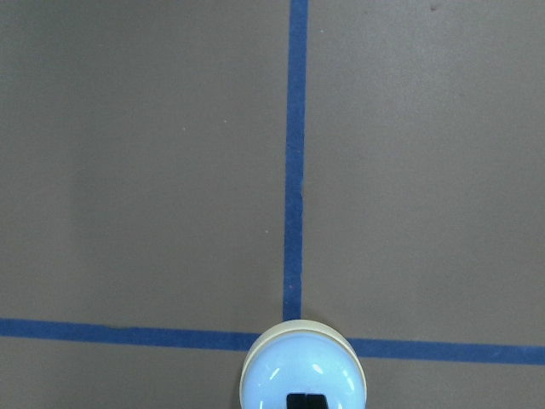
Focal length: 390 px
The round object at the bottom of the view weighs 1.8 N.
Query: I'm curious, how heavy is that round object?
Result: 1.8 N
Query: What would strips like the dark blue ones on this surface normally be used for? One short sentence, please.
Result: They are normally used to mark out lines or areas on a surface.
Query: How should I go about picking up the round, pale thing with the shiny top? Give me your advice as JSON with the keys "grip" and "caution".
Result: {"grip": "hold it gently by opposite sides of the rim", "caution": "avoid squeezing hard or scratching the glossy top"}
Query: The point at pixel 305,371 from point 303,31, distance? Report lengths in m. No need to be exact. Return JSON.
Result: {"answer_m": 0.18}
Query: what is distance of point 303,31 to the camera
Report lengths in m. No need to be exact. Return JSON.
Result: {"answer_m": 0.22}
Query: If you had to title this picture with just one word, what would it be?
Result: Junction
